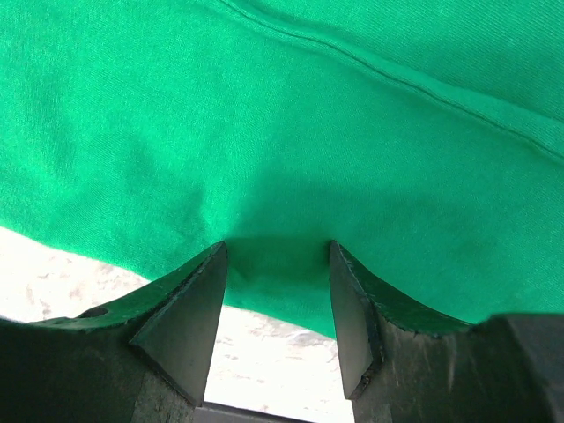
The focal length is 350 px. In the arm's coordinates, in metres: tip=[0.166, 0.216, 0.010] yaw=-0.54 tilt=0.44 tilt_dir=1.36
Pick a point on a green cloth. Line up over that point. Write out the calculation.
Green cloth: pixel (392, 128)
Spot straight below the gripper: (276, 252)
Gap right in the image: about 0.043 m
Gap up in the image: about 0.053 m
Image right, in the arm's axes = (cos(yaw), sin(yaw)) = (cos(-0.54), sin(-0.54)) = (0.858, -0.514)
Image up, in the arm's axes = (-sin(yaw), cos(yaw)) = (0.514, 0.858)
Move = gap right * image right + gap up * image up = 0.043 * (0.858, -0.514) + 0.053 * (0.514, 0.858) = (0.064, 0.023) m
Goal = tip + move = (0.166, 0.216) + (0.064, 0.023) = (0.230, 0.239) m
Distance to move = sqrt(0.064^2 + 0.023^2) = 0.068 m
Lined up already (within 0.02 m)? 0.068 >= 0.02, so no
